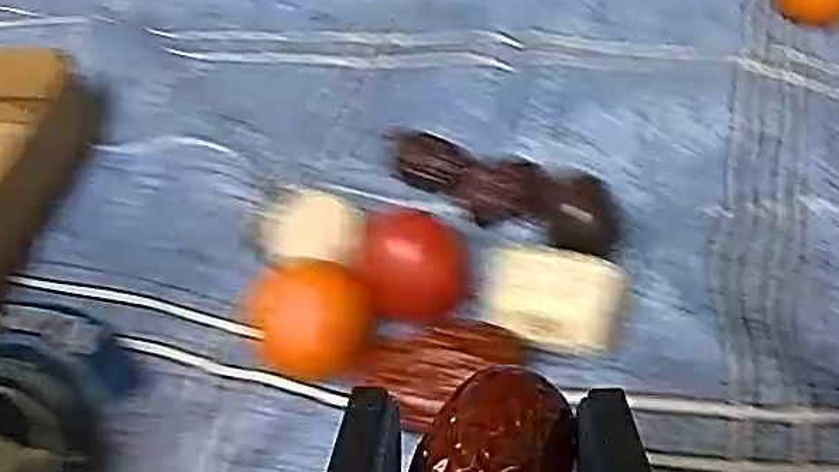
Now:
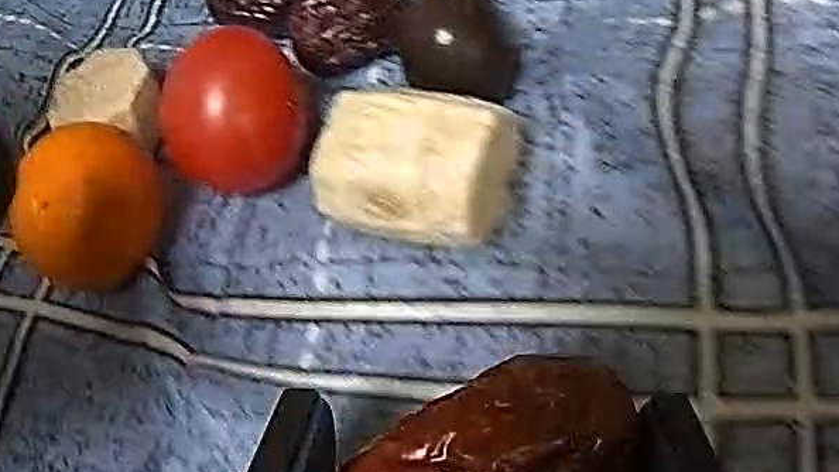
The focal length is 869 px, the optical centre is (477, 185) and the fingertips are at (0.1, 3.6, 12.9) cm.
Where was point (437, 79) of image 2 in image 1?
[568, 242]
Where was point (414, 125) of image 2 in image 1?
[555, 274]
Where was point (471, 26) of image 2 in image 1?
[592, 205]
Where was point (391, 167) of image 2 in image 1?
[539, 301]
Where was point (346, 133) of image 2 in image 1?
[508, 276]
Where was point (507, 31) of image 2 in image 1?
[616, 210]
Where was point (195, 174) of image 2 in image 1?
[397, 295]
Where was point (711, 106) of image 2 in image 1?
[752, 275]
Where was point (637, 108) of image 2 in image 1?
[703, 272]
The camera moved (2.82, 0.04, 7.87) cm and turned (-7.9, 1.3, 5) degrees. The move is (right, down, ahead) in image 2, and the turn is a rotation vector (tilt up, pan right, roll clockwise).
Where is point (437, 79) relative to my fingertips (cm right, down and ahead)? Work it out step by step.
Match in image 1: (568, 242)
Lens distortion: small
Corrected for the turn = (568, 242) rotated by (7.9, -1.3, -5) degrees = (548, 115)
Disparity in x = 548 - 437 = 111 px
Pixels from centre = 548 - 477 = 71 px
Depth = (focal length × move right - pixels from centre × move ahead) / disparity = (869 × 2.82 - 71 × 7.87) / 111 = (2450.58 - 558.77) / 111 = 1891.81 / 111 = 17.0 cm
Right of the camera = (x - centre x) × depth / focal length = (437 - 477) × 17.0 / 869 = -0.8 cm
Down from the camera = (y - centre y) × depth / focal length = (79 - 185) × 17.0 / 869 = -2.1 cm
Offset = (right, down, depth) - fingertips = (-0.8, -2.1, 17.0) - (0.1, 3.6, 12.9) = (-0.9, -5.7, 4.1) cm
Between the fingers? no
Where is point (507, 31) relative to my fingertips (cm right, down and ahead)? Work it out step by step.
Match in image 1: (616, 210)
Lens distortion: small
Corrected for the turn = (616, 210) rotated by (7.9, -1.3, -5) degrees = (593, 79)
Disparity in x = 593 - 507 = 86 px
Pixels from centre = 593 - 477 = 116 px
Depth = (focal length × move right - pixels from centre × move ahead) / disparity = (869 × 2.82 - 116 × 7.87) / 86 = (2450.58 - 912.92) / 86 = 1537.66 / 86 = 17.9 cm
Right of the camera = (x - centre x) × depth / focal length = (507 - 477) × 17.9 / 869 = 0.6 cm
Down from the camera = (y - centre y) × depth / focal length = (31 - 185) × 17.9 / 869 = -3.2 cm
Offset = (right, down, depth) - fingertips = (0.6, -3.2, 17.9) - (0.1, 3.6, 12.9) = (0.5, -6.8, 5.0) cm
Between the fingers? no
